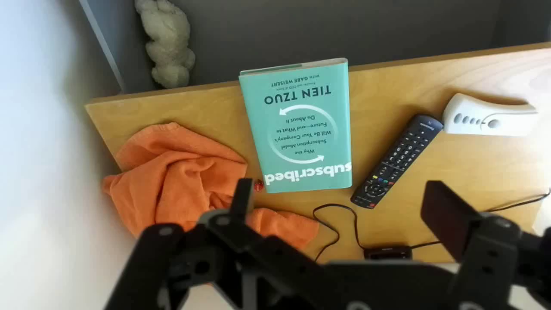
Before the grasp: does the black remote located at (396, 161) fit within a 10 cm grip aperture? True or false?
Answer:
true
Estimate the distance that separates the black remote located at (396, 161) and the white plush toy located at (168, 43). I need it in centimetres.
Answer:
48.9
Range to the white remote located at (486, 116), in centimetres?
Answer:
45.8
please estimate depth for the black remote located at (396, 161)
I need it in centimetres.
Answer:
53.0
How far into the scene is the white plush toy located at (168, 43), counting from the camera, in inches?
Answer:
24.8
